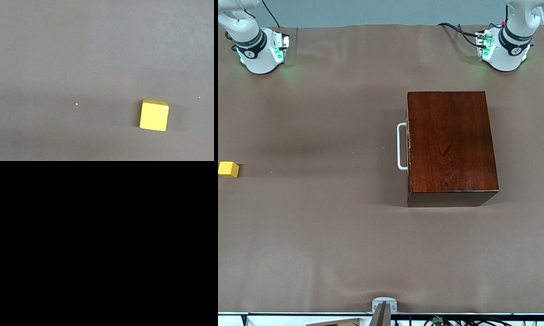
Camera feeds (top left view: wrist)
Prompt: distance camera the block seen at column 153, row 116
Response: Depth: 0.569 metres.

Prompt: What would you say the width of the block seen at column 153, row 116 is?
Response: Roughly 0.054 metres.

